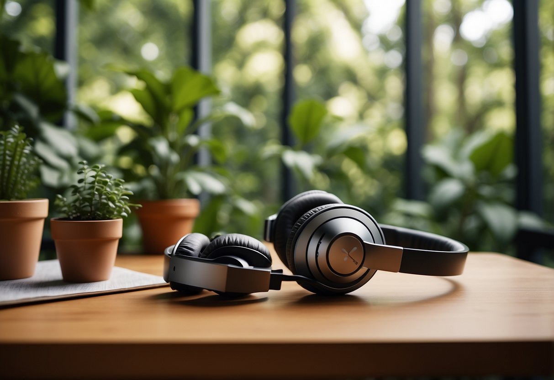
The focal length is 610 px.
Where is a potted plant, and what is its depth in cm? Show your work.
Position in the image: (171, 153)
Edge pixels: (162, 251), (176, 70)
Apparent size = √((176 − 162)² + (251 − 70)²) = 182 px
True size ≈ 24.8 cm
Distance = focal length × true size ÷ apparent size = 610 × 24.8 ÷ 182 = 83.1 cm
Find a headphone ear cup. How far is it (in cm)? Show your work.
Position in the image: (294, 215)
Edge pixels: (273, 246), (319, 190)
Apparent size = √((319 − 273)² + (246 − 190)²) = 72 px
True size ≈ 6.6 cm
Distance = focal length × true size ÷ apparent size = 610 × 6.6 ÷ 72 = 55.9 cm
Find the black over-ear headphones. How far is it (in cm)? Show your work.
Position in the image: (309, 252)
Edge pixels: (166, 261), (462, 244)
Apparent size = √((462 − 166)² + (261 − 244)²) = 296 px
True size ≈ 23.8 cm
Distance = focal length × true size ÷ apparent size = 610 × 23.8 ÷ 296 = 49.0 cm
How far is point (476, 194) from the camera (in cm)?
105.3
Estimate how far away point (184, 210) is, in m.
0.783
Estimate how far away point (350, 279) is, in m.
0.484
